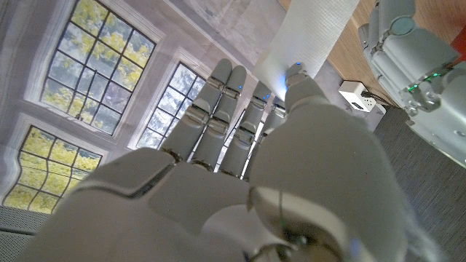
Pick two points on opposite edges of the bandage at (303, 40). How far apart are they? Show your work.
Actual size ≈ 4.0 cm
Opposite edges: (279, 27), (328, 54)
Size in the image = √((328 − 279)² + (54 − 27)²) = 56 px
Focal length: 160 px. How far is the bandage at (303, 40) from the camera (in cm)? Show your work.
Depth = focal length × actual size / size in the image = 160 × 4.0 / 56 = 11.4 cm
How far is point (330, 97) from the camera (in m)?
0.666
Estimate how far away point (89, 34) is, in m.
0.374
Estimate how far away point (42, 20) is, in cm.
34.9
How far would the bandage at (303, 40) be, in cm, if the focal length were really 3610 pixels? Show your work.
Depth = focal length × actual size / size in the image = 3610 × 4.0 / 56 = 257.9 cm
